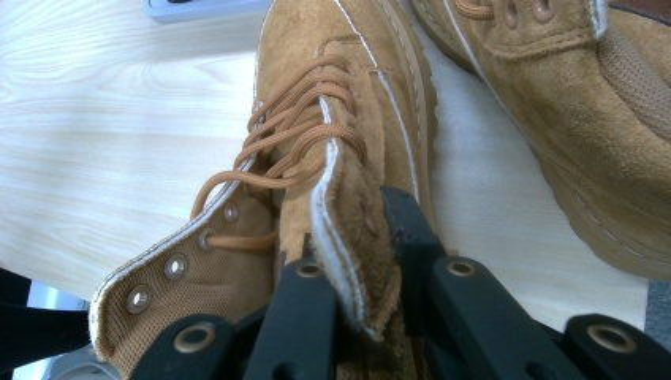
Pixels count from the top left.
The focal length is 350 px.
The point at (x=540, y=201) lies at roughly 8.2 inches from the camera.
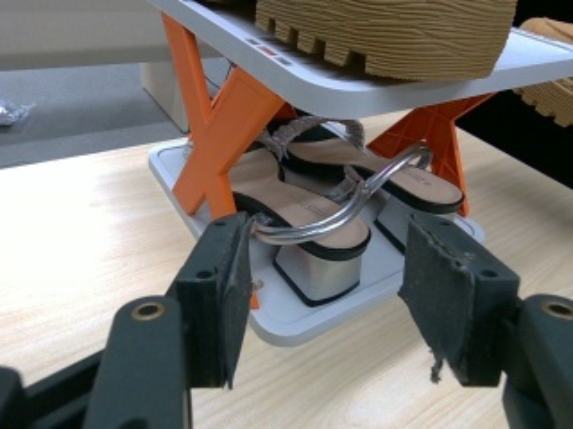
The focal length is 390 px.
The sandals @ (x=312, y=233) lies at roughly 8.6 inches from the camera.
